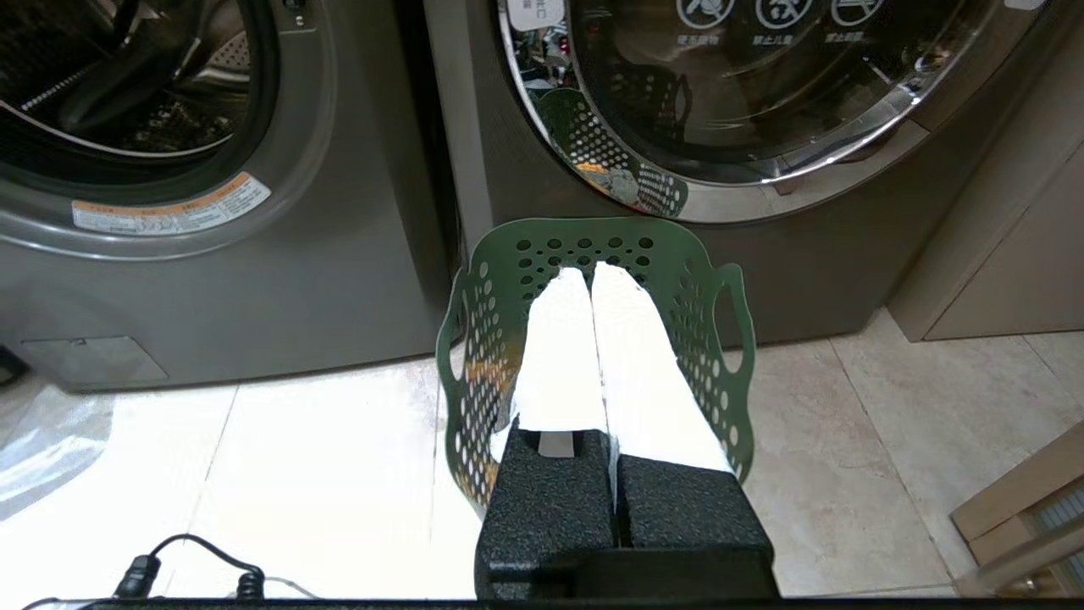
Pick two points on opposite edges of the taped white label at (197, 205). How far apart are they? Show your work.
Real size ≈ 23.4 cm
Opposite edges: (77, 226), (270, 193)
Apparent size = √((270 - 77)² + (226 - 193)²) = 196 px
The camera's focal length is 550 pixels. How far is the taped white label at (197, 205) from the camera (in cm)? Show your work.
Depth = focal length × real size / apparent size = 550 × 23.4 / 196 = 65.7 cm
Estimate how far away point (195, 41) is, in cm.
93.4
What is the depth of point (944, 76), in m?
0.528
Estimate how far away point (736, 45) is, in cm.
50.1
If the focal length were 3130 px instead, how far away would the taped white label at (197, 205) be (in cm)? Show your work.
Depth = focal length × real size / apparent size = 3130 × 23.4 / 196 = 373.7 cm
